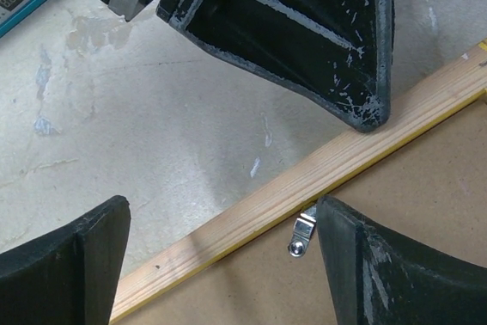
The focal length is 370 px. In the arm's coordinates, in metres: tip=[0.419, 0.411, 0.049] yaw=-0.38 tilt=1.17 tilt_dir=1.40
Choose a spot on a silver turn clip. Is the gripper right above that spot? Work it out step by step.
Silver turn clip: pixel (304, 226)
Where the gripper would land: (238, 206)
Gap right in the image ≈ 0.027 m
Gap up in the image ≈ -0.010 m
Image right, in the arm's axes = (cos(yaw), sin(yaw)) = (cos(-0.38), sin(-0.38)) = (0.929, -0.371)
Image up, in the arm's axes = (-sin(yaw), cos(yaw)) = (0.371, 0.929)
Move = gap right × image right + gap up × image up = 0.027 × (0.929, -0.371) + (-0.010) × (0.371, 0.929) = (0.021, -0.019) m
Target = tip + move = (0.419, 0.411) + (0.021, -0.019) = (0.440, 0.392) m
Distance to move = √(0.021² + (-0.019)²) = 0.028 m
Lined up (within 0.02 m)? 0.028 ≥ 0.02, so no
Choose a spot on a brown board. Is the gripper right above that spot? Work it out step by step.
Brown board: pixel (464, 192)
Where the gripper would land: (238, 206)
Gap right in the image ≈ 0.086 m
Gap up in the image ≈ 0.001 m
Image right, in the arm's axes = (cos(yaw), sin(yaw)) = (cos(-0.38), sin(-0.38)) = (0.929, -0.371)
Image up, in the arm's axes = (-sin(yaw), cos(yaw)) = (0.371, 0.929)
Move = gap right × image right + gap up × image up = 0.086 × (0.929, -0.371) + 0.001 × (0.371, 0.929) = (0.080, -0.031) m
Target = tip + move = (0.419, 0.411) + (0.080, -0.031) = (0.499, 0.380) m
Distance to move = √(0.080² + (-0.031)²) = 0.086 m
Lined up (within 0.02 m)? 0.086 ≥ 0.02, so no
